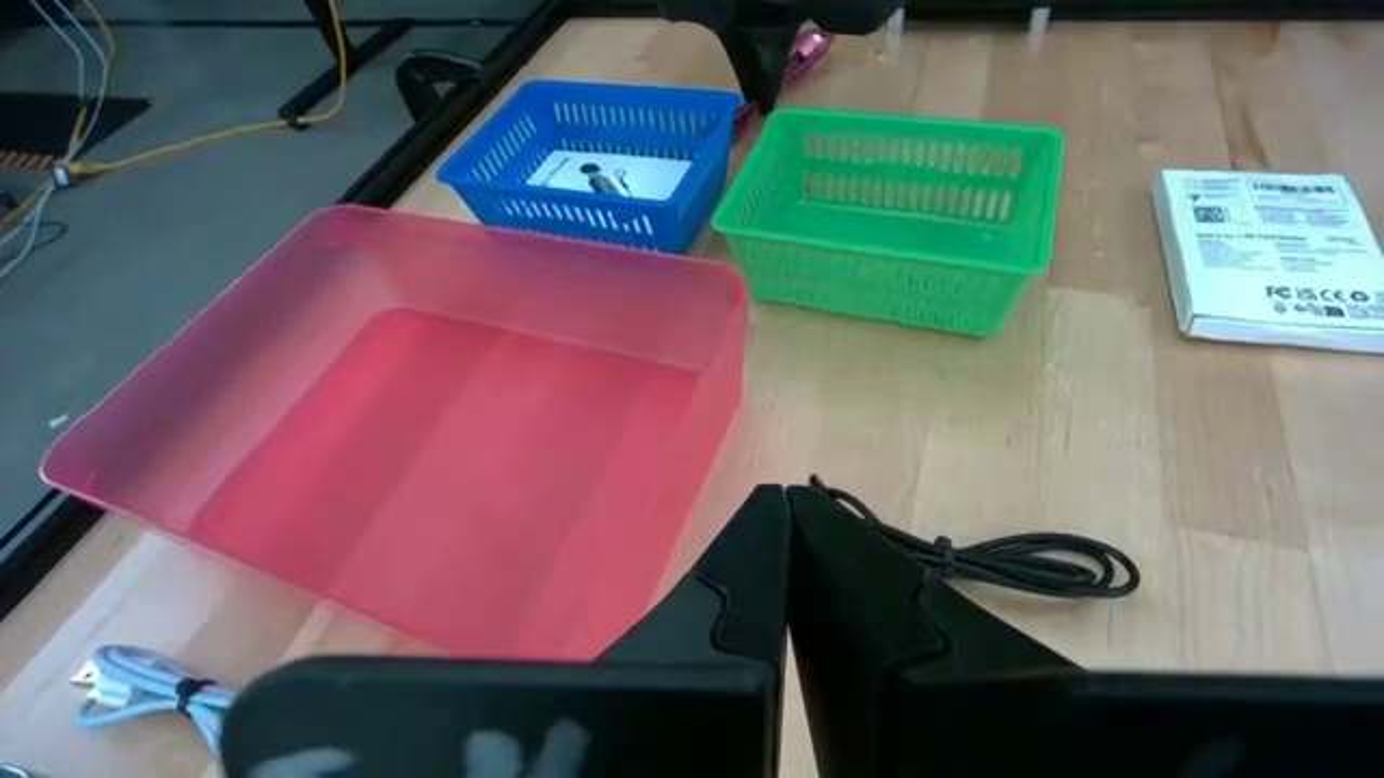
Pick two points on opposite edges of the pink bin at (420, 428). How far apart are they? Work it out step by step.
Real size ≈ 19.4 cm
Opposite edges: (323, 594), (477, 227)
Apparent size = √((477 - 323)² + (594 - 227)²) = 398 px
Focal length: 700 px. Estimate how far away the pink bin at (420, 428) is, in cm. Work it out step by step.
Depth = focal length × real size / apparent size = 700 × 19.4 / 398 = 34.1 cm
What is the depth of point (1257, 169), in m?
0.40
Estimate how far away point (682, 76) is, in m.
0.56
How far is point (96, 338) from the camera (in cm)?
187.3
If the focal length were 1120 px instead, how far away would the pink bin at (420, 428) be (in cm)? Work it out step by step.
Depth = focal length × real size / apparent size = 1120 × 19.4 / 398 = 54.6 cm
